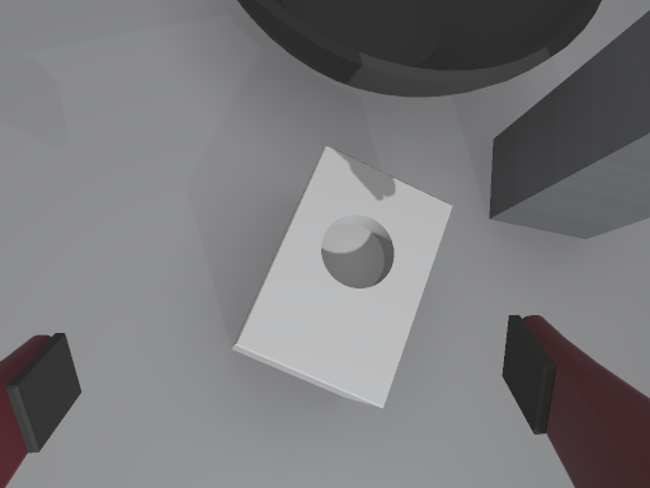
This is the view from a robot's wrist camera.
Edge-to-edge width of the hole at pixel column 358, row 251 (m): 0.022
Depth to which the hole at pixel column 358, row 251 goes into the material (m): 0.009
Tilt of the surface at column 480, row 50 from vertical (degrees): 37
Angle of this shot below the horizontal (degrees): 72
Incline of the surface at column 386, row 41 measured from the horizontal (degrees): 0
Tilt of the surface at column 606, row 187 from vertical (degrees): 0
